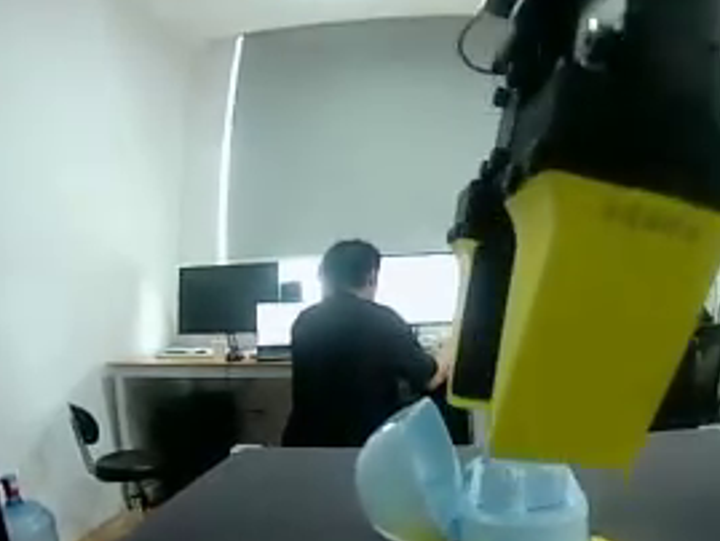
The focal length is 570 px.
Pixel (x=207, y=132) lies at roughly 302.9 centimetres from the camera.
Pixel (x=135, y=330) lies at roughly 262.2 centimetres from the camera.
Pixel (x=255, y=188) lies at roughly 294.9 centimetres from the camera.
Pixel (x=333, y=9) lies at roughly 276.0 centimetres from the camera.
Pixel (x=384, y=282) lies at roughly 249.0 centimetres from the camera.
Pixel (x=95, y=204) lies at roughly 233.9 centimetres from the camera.
